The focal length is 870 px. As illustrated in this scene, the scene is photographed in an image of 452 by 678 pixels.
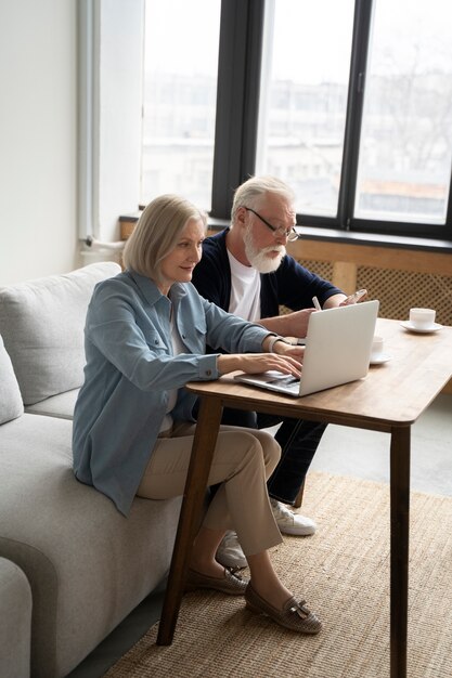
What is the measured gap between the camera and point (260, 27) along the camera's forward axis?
14.5 feet

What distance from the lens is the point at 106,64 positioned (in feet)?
13.9

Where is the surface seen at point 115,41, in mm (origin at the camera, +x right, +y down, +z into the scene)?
(-549, -1478, 4316)

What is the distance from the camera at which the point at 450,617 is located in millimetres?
2205

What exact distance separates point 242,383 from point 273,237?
2.35 ft

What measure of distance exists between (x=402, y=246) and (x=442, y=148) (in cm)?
59

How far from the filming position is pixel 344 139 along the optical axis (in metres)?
4.42

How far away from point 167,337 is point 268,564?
61cm

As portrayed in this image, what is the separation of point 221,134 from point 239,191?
2.14m

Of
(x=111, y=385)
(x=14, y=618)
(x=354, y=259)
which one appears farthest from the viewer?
(x=354, y=259)

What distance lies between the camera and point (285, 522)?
8.58 ft

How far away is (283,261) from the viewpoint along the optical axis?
109 inches

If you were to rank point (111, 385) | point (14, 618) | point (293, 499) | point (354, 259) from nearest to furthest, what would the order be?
point (14, 618) < point (111, 385) < point (293, 499) < point (354, 259)

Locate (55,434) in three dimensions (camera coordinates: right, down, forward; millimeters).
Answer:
(-461, 260, 2355)

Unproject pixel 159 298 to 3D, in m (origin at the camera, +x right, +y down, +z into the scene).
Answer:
(-0.16, -0.10, 2.08)

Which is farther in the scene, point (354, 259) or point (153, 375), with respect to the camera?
point (354, 259)

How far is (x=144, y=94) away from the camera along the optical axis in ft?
15.5

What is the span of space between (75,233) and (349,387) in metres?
2.68

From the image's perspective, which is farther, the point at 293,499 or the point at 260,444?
the point at 293,499

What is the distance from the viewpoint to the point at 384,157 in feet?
14.5

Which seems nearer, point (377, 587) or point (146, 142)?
point (377, 587)

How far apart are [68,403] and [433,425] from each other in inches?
72.0

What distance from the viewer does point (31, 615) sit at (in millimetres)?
1778
